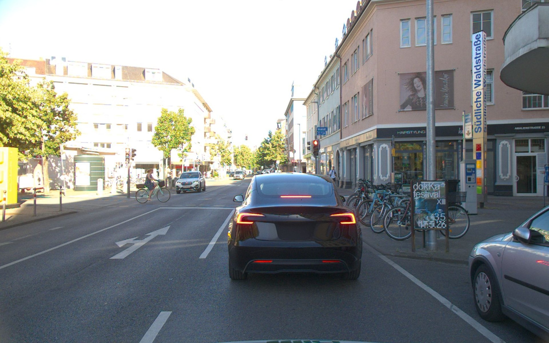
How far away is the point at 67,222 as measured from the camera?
1481 cm

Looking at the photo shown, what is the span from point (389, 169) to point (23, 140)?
764 inches

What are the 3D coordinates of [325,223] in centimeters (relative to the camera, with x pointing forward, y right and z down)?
(587, 59, 67)

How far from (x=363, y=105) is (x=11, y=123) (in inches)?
809

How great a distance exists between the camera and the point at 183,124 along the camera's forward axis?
175ft

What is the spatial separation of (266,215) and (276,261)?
22.1 inches

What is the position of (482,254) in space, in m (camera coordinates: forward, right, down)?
(5.04, 2.22, 0.90)

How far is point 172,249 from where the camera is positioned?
906cm

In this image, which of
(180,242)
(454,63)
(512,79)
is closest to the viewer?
(180,242)

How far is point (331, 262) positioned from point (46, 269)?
15.3 ft

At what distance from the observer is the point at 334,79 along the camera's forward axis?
4365 centimetres

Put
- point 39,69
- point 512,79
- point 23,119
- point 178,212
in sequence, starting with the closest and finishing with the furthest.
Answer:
point 512,79
point 178,212
point 23,119
point 39,69

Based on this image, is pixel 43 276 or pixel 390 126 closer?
pixel 43 276

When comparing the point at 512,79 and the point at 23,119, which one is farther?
the point at 23,119

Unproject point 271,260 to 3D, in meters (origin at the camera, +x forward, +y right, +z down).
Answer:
(5.66, -0.09, 1.07)

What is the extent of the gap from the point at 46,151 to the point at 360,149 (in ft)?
73.9

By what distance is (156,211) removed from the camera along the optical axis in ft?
59.4

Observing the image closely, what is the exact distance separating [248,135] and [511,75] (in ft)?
177

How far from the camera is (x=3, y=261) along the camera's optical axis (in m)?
8.17

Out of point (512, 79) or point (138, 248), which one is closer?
point (138, 248)

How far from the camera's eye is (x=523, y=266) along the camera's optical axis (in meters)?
4.12

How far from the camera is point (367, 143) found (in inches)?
1196

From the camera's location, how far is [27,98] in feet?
69.3
